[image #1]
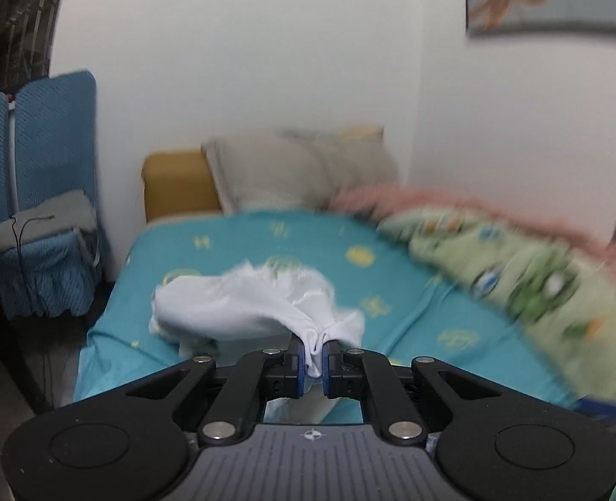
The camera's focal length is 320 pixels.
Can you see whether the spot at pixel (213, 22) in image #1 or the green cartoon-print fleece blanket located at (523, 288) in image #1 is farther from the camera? spot at pixel (213, 22) in image #1
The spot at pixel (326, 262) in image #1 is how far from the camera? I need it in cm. 68.9
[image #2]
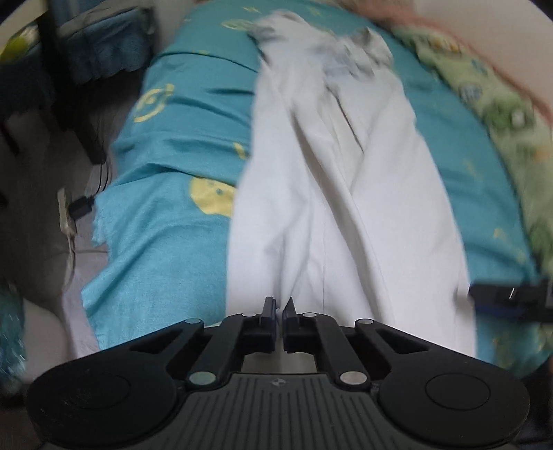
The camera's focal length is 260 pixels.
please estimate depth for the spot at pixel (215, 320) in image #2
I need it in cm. 17.3
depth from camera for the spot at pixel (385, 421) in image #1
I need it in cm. 6.1
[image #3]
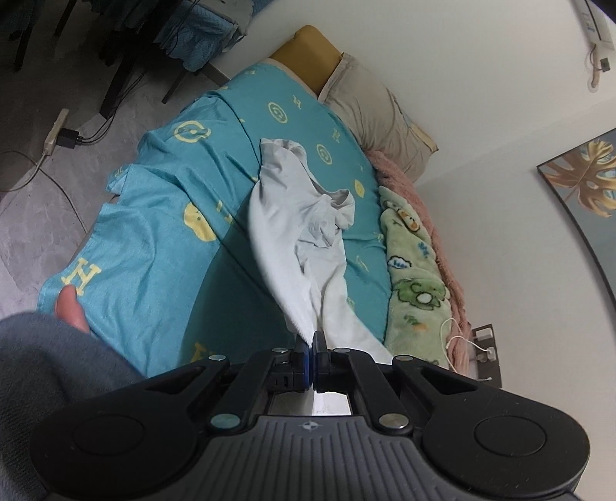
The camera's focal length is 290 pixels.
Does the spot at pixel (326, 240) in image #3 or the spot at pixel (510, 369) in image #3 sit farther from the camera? spot at pixel (510, 369) in image #3
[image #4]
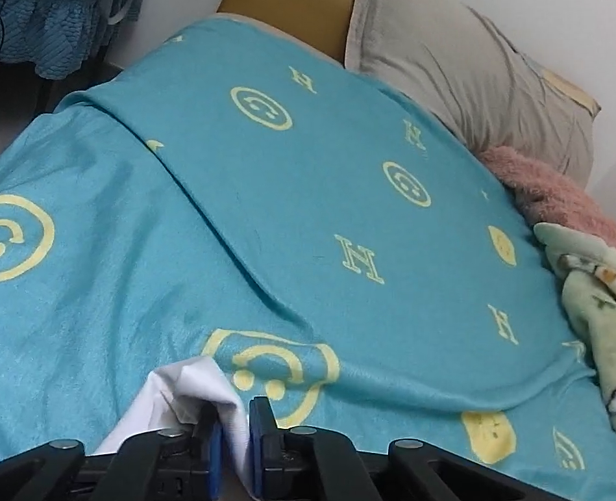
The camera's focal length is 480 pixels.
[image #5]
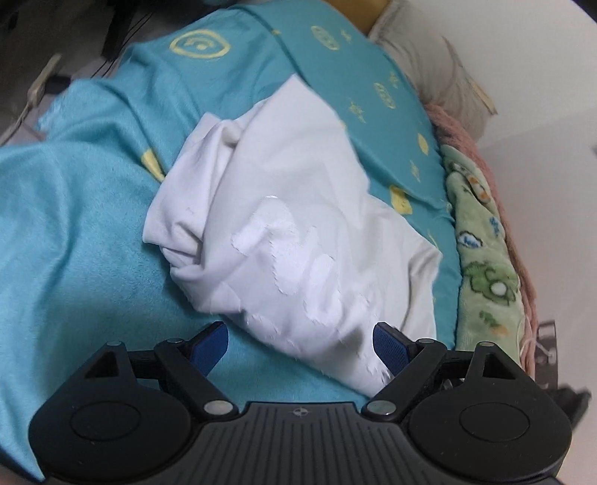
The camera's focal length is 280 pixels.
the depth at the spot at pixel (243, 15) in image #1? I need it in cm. 91.8
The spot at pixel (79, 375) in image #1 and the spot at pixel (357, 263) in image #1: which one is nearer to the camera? spot at pixel (79, 375) in image #1
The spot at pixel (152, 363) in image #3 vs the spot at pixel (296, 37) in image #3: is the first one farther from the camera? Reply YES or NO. NO.
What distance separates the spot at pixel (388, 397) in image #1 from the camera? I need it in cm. 7.2
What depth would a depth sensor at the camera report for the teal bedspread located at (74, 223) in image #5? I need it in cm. 11.8
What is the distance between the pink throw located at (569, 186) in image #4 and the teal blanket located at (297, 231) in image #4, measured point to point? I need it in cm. 70.3
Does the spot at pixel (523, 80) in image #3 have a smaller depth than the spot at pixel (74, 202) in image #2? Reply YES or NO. NO.
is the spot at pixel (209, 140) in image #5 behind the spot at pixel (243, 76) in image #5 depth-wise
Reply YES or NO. NO.
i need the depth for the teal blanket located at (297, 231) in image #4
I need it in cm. 38.2
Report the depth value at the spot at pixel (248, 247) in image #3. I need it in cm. 45.6
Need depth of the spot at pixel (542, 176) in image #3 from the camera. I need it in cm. 101.7
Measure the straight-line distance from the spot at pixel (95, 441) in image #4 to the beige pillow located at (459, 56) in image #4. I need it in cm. 92.3
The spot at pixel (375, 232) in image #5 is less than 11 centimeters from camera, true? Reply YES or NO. NO.
